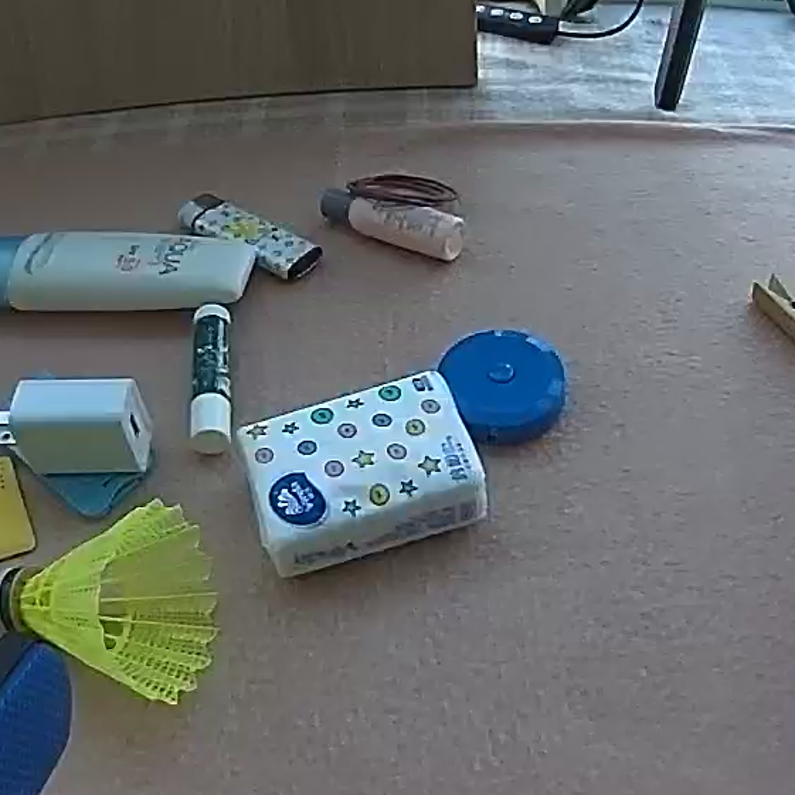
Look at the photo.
Question: Shove the yellow shuttlecock away from the tissue pack: does it go right or left in this picture?
Answer: Left

Question: Which side of the frame, right or left, would you cut away to lose the blue round tape measure while keeping the tissue pack?
Answer: Right

Question: A lid slides in horizontally and hides the yellow shuttlecock only after hiding the blue round tape measure. From which side of the image does it enter: left or right?
Answer: Right

Question: Sliding the white lotion tube straight sideways out of the frame, which way is the shorter trip, left or right?
Answer: Left

Question: Is the white lotion tube more or less of a hazard to an arm working on the left side of the view than to one on the right?
Answer: More

